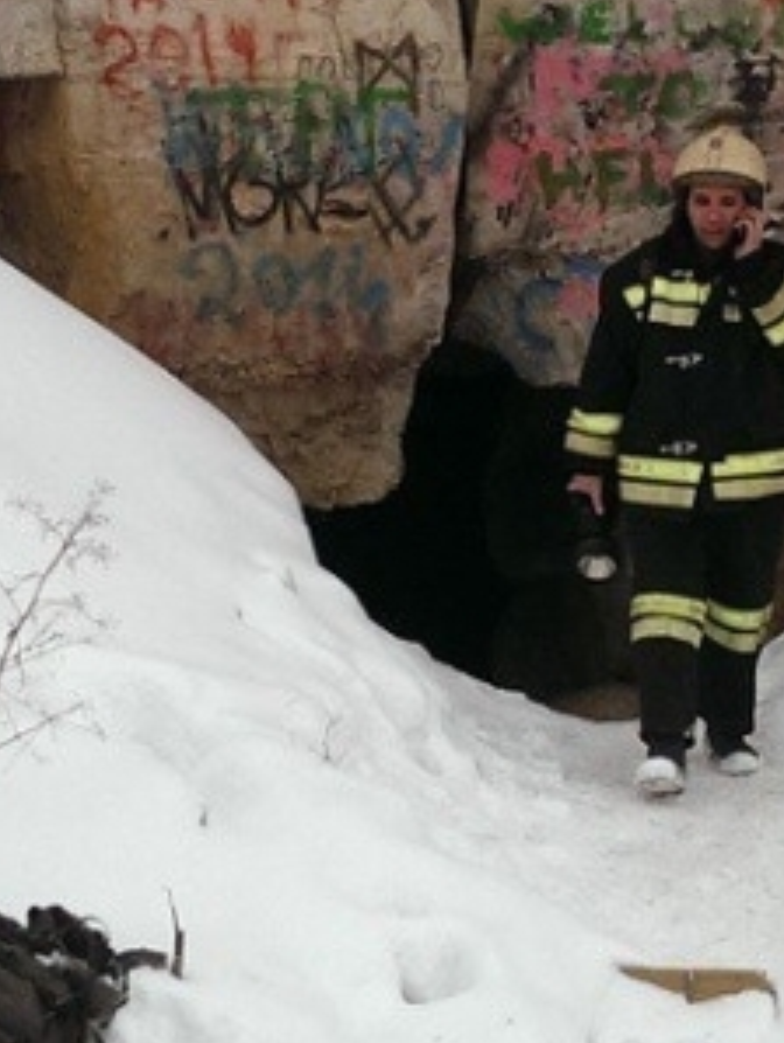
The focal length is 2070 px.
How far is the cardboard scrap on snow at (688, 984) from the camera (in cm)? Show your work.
Opposite edges: (626, 978), (776, 985)
Physical size ≈ 27.3 cm
Apparent size = √((776 − 626)² + (985 − 978)²) = 150 px
Distance from the camera = focal length × physical size / apparent size = 2070 × 27.3 / 150 = 376.7 cm
